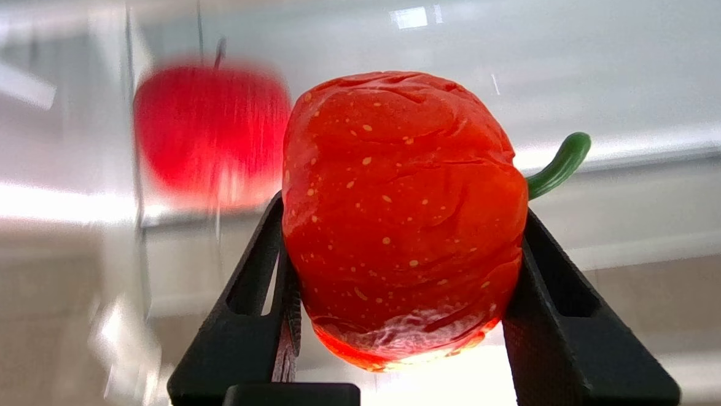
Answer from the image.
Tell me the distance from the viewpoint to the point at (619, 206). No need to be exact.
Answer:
299 mm.
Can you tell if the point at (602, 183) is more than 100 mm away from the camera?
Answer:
Yes.
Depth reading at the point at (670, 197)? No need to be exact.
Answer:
297 mm.
